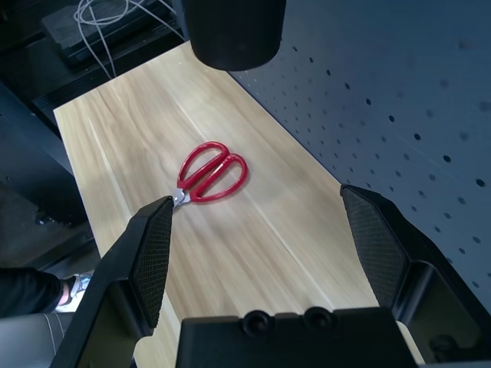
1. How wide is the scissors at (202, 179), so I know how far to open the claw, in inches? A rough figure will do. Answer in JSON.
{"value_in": 4}
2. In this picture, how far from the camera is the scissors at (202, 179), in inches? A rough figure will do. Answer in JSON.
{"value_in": 16}
